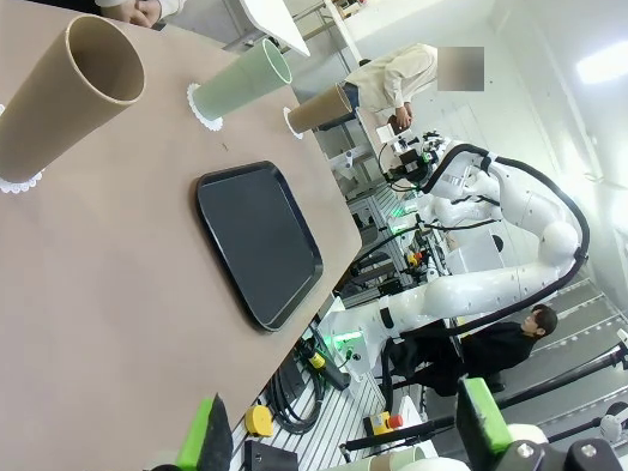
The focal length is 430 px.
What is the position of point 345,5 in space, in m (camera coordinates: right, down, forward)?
(0.328, -2.494, 4.244)

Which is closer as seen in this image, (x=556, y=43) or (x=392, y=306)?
(x=392, y=306)

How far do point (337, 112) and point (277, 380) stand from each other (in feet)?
2.20

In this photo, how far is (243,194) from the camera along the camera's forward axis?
744 mm

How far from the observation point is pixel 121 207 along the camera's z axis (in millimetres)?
468

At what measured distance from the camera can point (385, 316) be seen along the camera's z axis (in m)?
1.15

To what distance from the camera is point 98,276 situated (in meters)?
0.40

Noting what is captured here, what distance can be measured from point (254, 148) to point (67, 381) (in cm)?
62.1

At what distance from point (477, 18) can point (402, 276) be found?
3.58m

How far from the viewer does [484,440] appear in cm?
9.2

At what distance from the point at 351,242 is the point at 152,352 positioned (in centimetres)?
82.2

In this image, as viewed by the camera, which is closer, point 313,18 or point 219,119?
point 219,119

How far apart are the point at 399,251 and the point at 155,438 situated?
93.62 inches

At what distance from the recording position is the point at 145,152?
542mm

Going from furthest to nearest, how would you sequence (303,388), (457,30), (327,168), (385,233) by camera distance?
1. (457,30)
2. (385,233)
3. (327,168)
4. (303,388)

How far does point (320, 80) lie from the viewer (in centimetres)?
392.1

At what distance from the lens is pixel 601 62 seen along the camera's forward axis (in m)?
2.73

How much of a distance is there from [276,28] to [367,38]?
8.924ft

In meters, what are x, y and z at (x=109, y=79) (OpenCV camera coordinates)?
(-0.178, -0.134, 0.331)

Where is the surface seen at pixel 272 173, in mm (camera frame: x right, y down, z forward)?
(-85, -128, 883)

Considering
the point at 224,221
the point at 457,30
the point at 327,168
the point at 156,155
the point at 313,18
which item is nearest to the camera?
the point at 156,155

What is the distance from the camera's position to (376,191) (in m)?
2.97
